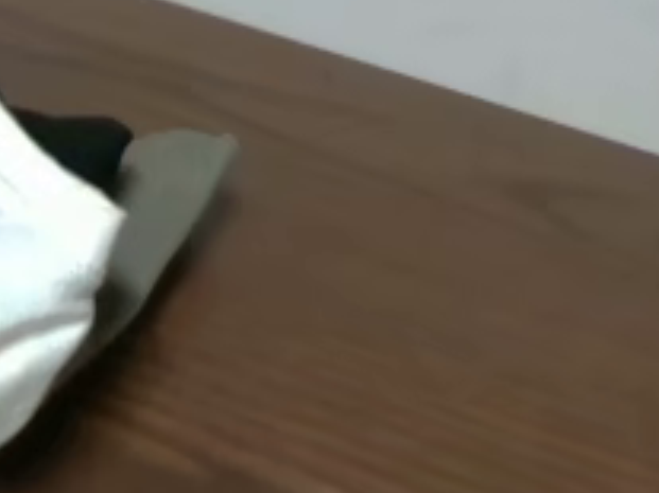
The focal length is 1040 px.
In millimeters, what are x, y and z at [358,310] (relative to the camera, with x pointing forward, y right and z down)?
(418, 13, 26)

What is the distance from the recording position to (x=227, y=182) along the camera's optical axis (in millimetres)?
482

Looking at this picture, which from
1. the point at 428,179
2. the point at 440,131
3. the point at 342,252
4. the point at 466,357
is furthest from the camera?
the point at 440,131

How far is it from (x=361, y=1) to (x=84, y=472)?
0.369 metres

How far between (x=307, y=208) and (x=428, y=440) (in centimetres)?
15.0

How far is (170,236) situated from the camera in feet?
1.317

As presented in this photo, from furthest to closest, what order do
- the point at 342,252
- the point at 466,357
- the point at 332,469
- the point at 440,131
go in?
the point at 440,131 > the point at 342,252 > the point at 466,357 > the point at 332,469

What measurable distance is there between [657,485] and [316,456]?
0.123m

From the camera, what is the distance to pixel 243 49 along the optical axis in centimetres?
61.0

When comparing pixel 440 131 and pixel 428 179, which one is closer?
pixel 428 179

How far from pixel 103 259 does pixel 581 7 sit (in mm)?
368

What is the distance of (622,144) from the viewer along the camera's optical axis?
1.971 ft

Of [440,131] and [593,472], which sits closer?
[593,472]

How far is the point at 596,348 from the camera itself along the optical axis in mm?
422

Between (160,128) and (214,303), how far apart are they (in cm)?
13.9

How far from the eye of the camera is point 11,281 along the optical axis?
0.913 feet

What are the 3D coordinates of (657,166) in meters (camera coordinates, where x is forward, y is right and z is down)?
(0.585, 0.192, -0.047)

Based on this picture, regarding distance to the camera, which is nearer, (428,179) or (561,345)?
(561,345)

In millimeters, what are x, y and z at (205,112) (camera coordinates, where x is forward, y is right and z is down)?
(536, -59, -67)

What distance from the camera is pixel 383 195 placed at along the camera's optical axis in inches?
19.69

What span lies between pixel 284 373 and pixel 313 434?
3.1 cm

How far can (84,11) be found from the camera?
2.013 feet

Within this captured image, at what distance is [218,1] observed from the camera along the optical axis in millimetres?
641
